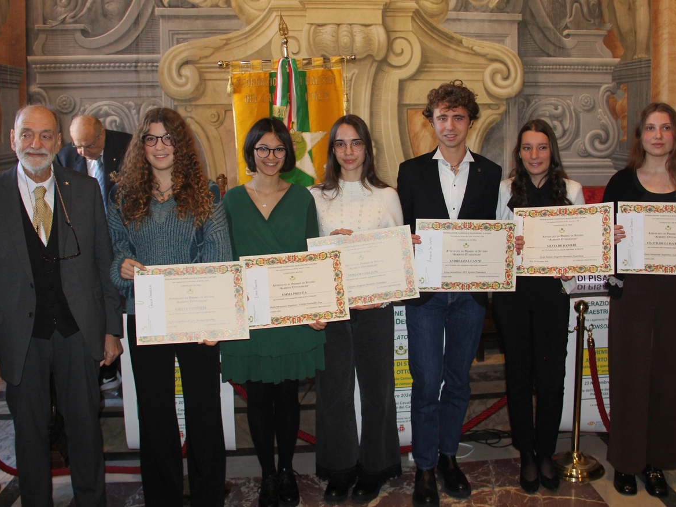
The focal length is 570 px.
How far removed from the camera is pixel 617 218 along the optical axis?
2.77 metres

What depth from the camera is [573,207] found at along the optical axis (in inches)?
107

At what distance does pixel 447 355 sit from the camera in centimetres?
286

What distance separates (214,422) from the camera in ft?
8.38

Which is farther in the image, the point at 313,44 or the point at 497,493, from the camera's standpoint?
the point at 313,44

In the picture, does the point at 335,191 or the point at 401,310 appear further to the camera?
the point at 401,310

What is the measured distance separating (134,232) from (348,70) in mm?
3976

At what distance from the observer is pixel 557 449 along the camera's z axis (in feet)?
11.3

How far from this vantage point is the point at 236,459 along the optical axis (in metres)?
3.52

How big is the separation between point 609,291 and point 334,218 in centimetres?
148

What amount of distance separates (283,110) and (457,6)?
7.11ft

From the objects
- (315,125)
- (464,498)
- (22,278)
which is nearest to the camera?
(22,278)

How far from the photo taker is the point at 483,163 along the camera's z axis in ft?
9.12

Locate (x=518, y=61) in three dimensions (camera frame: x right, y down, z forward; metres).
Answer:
(1.91, -2.03, 5.97)

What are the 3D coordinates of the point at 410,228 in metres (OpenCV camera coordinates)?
(0.35, -0.12, 2.72)

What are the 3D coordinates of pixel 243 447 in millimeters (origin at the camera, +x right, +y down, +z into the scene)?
(-608, 1251, 3685)

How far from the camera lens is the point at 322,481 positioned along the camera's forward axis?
320 centimetres

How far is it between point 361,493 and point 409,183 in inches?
62.8

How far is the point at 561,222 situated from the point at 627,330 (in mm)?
655

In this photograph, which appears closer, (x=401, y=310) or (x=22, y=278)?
(x=22, y=278)

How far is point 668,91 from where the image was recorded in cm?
590

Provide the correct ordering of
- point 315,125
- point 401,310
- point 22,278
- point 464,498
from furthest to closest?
point 315,125
point 401,310
point 464,498
point 22,278

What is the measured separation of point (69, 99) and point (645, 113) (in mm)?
5293
